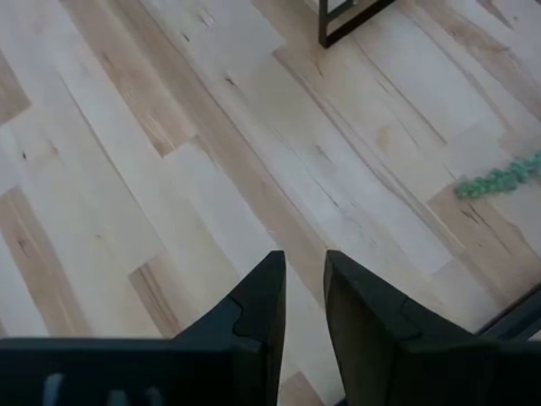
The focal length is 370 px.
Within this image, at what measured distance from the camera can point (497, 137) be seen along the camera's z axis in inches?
13.17

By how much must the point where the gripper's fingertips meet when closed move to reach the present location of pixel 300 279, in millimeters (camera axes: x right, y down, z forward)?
(16, 49, 217)

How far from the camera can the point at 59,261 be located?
0.36 metres

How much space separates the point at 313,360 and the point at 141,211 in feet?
0.70

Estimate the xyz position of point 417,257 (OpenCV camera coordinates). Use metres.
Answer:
(0.130, 0.048, 0.318)

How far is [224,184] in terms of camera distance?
1.166ft

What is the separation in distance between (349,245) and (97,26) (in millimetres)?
375

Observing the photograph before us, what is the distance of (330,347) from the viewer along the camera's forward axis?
30.8 centimetres

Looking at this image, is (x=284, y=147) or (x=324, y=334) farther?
(x=284, y=147)

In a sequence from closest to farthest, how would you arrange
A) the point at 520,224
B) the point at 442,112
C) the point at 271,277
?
the point at 271,277 < the point at 520,224 < the point at 442,112

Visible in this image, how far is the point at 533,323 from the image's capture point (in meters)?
0.28

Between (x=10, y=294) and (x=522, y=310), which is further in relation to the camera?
(x=10, y=294)

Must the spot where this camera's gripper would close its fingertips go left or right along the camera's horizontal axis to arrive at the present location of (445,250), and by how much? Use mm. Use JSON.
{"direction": "right", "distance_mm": 143}

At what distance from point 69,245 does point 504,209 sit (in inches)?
16.18

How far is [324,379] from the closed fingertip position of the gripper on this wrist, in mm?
236

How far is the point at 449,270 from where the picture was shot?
31.3 centimetres

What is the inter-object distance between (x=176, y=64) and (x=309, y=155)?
0.586ft

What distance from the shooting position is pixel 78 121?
39.2 centimetres

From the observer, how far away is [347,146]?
13.78 inches

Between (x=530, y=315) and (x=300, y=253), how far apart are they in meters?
0.19

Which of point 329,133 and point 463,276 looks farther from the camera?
point 329,133

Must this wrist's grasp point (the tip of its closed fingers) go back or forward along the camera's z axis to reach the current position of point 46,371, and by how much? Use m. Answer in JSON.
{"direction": "back", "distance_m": 0.076}

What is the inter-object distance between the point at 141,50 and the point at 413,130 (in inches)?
11.91

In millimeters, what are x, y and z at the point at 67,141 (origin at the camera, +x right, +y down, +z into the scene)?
(-218, -66, 388)

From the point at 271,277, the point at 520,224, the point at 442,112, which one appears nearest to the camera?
the point at 271,277

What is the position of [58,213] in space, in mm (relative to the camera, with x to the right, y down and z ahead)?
(-216, 11, 369)

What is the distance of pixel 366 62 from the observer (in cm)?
36.9
